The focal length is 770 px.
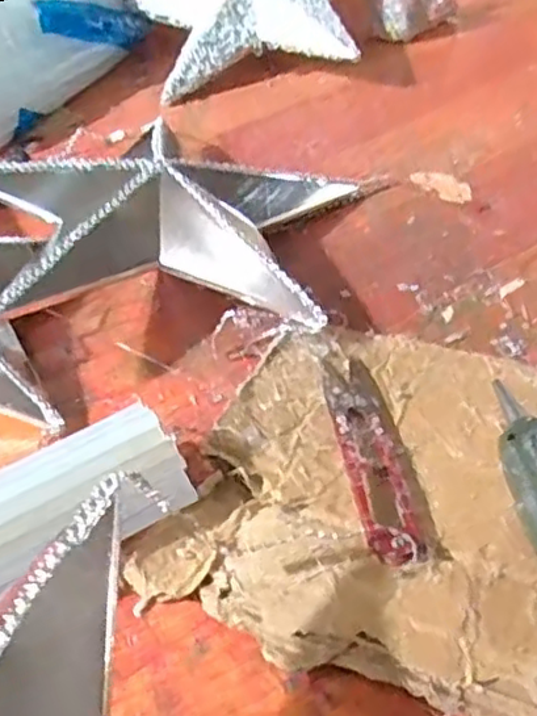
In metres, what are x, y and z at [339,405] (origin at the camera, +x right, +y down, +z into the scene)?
(0.034, 0.022, 0.365)

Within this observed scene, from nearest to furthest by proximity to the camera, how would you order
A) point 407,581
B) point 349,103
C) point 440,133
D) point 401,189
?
point 407,581
point 401,189
point 440,133
point 349,103

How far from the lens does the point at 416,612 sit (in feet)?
0.933

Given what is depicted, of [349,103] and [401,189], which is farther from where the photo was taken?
[349,103]

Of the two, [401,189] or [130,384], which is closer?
[130,384]

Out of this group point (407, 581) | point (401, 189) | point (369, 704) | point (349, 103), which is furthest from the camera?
point (349, 103)

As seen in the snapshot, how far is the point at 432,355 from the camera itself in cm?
39.4

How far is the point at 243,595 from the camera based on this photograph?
30.0cm

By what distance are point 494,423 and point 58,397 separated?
0.220 meters

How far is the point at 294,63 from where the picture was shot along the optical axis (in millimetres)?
673

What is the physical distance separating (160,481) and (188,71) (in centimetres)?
43.7

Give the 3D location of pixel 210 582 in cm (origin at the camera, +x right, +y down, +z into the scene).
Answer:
(-2.3, 9.0, 30.8)

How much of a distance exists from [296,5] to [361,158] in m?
0.171

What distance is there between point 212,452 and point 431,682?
13.5cm

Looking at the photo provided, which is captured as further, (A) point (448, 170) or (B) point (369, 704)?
(A) point (448, 170)

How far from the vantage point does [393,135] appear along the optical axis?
575 millimetres

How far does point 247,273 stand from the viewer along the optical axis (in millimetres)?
413

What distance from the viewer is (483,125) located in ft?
1.870

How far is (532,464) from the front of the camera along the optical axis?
298 millimetres

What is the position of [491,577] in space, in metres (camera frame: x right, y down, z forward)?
(0.086, 0.084, 0.295)

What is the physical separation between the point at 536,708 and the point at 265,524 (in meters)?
0.123

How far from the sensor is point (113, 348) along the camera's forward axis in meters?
0.430

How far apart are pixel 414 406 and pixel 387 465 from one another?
0.146ft
